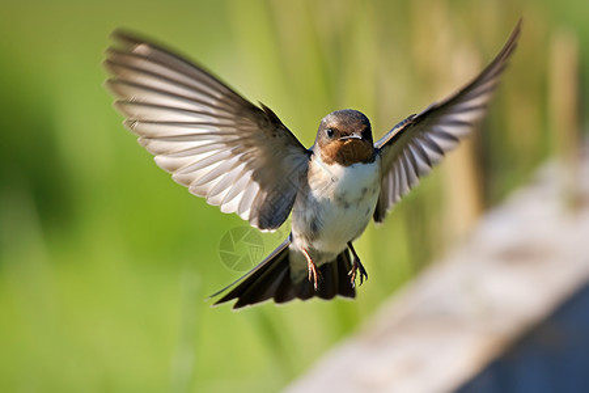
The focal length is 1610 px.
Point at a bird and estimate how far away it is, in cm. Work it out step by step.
Location: (280, 164)
Edge pixels: (127, 125), (410, 187)
Apparent size = sqrt((410 - 127)^2 + (187 - 125)^2) = 290 px
True size: about 13.5 cm
Depth = focal length * true size / apparent size = 1610 * 13.5 / 290 = 74.9 cm
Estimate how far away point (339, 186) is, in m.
0.744
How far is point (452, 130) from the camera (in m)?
0.917
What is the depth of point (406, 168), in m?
0.894
